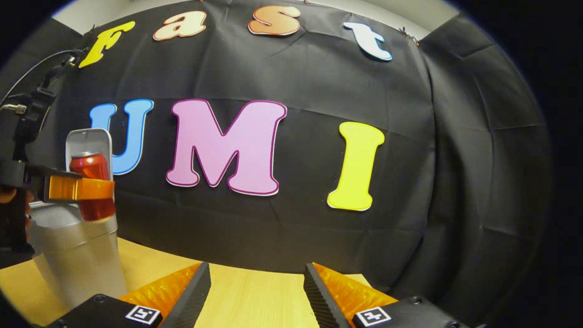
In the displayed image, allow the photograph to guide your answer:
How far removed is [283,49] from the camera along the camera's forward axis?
0.611 m

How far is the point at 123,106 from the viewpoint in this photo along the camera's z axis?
51.0 cm

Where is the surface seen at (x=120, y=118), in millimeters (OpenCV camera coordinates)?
(-605, -219, 510)

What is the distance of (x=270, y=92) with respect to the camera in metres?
0.586

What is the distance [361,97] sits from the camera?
63.0 centimetres

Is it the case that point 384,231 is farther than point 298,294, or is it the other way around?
point 384,231

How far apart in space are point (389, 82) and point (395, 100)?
0.093 m

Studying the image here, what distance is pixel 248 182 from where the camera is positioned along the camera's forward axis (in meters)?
0.575

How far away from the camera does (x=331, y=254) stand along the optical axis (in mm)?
635

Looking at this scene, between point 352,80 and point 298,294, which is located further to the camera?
point 352,80

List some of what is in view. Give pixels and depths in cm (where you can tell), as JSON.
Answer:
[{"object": "can", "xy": [91, 165]}, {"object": "raised lid", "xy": [88, 141], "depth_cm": 25.7}]

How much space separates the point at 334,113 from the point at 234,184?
40.2 centimetres

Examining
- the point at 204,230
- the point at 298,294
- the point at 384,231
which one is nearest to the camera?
the point at 298,294

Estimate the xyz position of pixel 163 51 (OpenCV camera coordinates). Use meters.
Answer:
(-0.461, -0.538, 0.539)

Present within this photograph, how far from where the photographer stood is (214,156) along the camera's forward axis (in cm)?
56.0

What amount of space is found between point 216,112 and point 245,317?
672 mm

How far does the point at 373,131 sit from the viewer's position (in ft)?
2.043

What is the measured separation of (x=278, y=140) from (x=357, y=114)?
0.938ft
